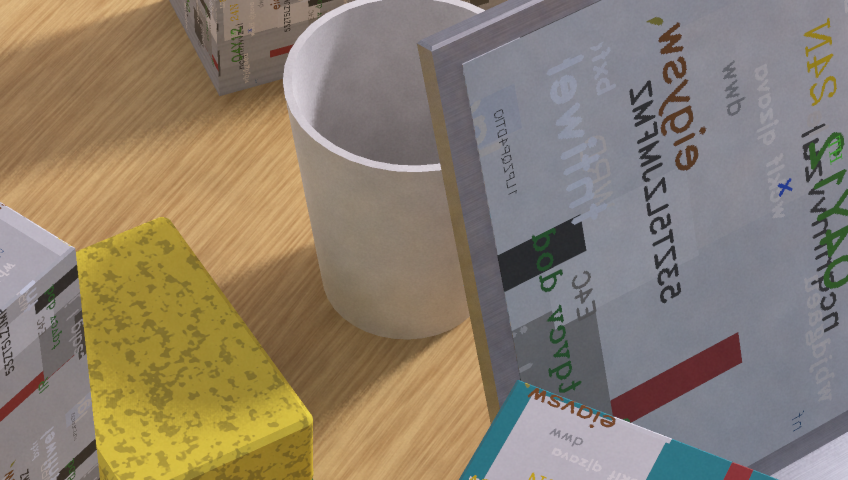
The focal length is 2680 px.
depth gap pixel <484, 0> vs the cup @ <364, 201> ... 167 mm
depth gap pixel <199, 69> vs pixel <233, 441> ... 175 mm
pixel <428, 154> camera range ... 987 mm
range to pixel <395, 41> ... 954 mm
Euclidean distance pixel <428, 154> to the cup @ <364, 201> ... 86 mm
